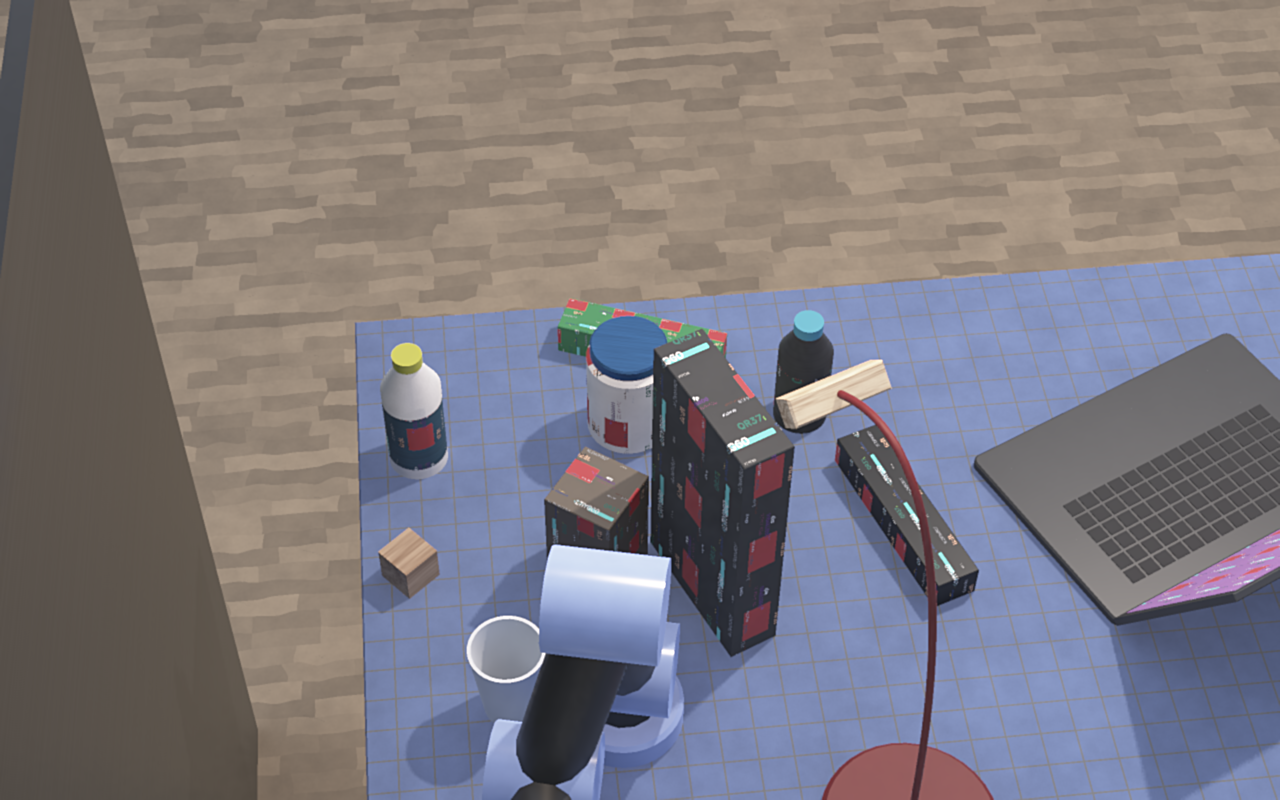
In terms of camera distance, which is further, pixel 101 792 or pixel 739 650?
pixel 739 650

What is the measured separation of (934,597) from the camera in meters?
1.646

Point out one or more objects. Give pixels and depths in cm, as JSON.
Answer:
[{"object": "jar", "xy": [622, 383], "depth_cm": 207.6}, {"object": "laptop", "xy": [1157, 485], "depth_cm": 212.5}]

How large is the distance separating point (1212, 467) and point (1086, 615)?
232mm

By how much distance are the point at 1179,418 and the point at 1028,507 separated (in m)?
0.209

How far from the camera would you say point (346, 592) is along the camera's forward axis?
10.062 ft

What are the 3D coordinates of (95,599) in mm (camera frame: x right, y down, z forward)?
(-478, 175, 1825)

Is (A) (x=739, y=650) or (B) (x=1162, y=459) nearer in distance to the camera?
(A) (x=739, y=650)

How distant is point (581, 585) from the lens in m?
1.608

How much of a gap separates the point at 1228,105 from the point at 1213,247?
368mm

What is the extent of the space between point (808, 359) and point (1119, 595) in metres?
0.384

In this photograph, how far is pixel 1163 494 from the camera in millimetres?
2117

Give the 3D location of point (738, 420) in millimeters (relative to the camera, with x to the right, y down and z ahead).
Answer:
(86, 18, 1811)

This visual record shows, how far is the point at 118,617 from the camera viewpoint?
6.322ft

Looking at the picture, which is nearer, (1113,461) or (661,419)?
(661,419)

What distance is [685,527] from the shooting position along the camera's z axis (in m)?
1.975

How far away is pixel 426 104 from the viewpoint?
3.750 m

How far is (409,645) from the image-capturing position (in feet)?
6.595
